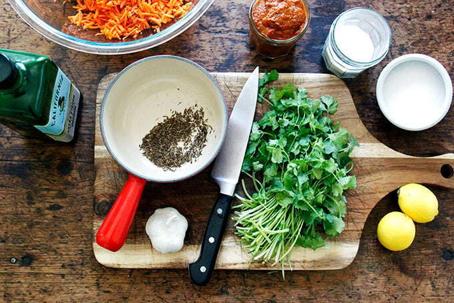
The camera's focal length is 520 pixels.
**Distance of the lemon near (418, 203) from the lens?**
Its depth is about 67.9 cm.

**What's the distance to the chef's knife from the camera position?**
It's 67.2 cm away.

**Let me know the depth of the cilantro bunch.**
I'd say 64.9 cm.

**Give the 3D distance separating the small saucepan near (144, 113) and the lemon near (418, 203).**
Somewhere around 38.4 cm.

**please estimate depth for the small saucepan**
Estimated at 70.2 cm.

